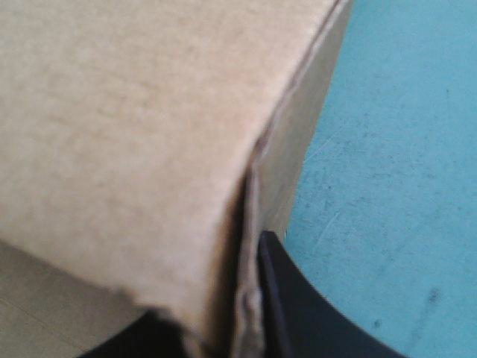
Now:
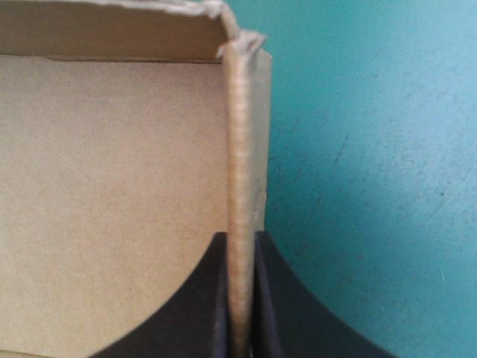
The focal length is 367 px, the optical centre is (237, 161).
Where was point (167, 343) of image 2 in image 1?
on the gripper
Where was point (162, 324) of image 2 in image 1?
on the gripper
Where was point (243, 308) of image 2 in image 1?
moved
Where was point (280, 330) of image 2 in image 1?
on the gripper
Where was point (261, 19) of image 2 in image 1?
out of view
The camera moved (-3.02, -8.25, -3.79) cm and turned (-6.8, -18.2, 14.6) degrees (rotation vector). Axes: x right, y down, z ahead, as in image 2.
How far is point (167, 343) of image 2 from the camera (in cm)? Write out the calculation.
In image 1: it moves with the camera, so can't triangulate
Depth: about 6.2 cm
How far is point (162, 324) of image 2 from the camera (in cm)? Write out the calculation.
In image 1: it moves with the camera, so can't triangulate
Depth: about 6.9 cm
